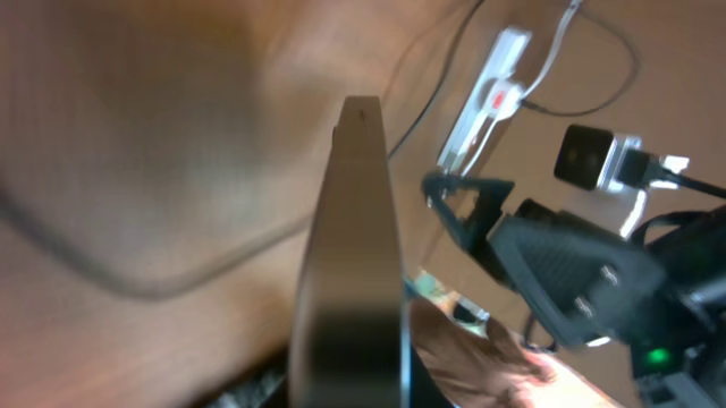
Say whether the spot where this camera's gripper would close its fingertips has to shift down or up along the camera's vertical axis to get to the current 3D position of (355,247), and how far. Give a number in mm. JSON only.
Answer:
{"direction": "up", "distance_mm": 27}

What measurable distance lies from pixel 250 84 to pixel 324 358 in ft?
0.603

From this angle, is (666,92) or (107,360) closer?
(107,360)

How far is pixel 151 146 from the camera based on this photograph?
17.6 cm

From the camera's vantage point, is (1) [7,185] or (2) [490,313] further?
(2) [490,313]

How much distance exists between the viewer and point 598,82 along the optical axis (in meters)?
0.747

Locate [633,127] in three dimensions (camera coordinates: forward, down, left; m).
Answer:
(0.726, -0.155, -0.539)

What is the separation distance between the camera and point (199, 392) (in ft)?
1.205

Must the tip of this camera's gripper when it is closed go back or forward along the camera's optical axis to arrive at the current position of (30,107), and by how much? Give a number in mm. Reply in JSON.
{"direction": "forward", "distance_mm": 35}

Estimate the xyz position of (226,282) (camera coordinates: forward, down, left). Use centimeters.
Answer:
(29.3, 6.2, 11.0)

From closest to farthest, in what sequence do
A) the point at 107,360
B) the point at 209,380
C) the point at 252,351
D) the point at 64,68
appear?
the point at 64,68 → the point at 107,360 → the point at 209,380 → the point at 252,351

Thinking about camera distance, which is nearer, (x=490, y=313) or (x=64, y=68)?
(x=64, y=68)

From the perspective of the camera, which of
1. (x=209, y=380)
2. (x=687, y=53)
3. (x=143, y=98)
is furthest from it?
(x=687, y=53)

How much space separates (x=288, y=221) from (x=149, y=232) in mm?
124

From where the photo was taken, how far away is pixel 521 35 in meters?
0.460

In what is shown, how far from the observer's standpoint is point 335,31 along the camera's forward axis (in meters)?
0.231

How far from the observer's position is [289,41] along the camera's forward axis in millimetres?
207

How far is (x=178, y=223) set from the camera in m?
0.218

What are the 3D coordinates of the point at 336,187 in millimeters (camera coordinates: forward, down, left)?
(75, -4, 6)

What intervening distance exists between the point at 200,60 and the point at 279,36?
0.158 feet

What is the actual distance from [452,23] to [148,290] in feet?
1.103

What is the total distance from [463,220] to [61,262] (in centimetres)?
25.4

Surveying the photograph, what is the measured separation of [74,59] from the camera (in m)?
0.133

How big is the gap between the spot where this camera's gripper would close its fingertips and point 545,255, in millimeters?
125

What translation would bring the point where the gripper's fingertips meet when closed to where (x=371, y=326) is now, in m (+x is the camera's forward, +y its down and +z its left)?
(-0.043, -0.016, -0.002)

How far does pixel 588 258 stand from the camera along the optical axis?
0.182 metres

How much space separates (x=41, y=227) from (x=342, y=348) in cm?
17.2
